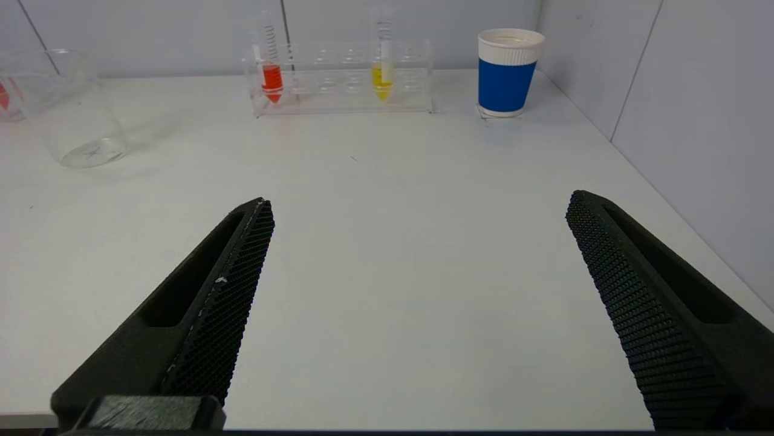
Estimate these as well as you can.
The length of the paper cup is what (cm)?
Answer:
roughly 10.8 cm
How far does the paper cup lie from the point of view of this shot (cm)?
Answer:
roughly 44.3 cm
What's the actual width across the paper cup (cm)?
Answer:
roughly 6.3 cm
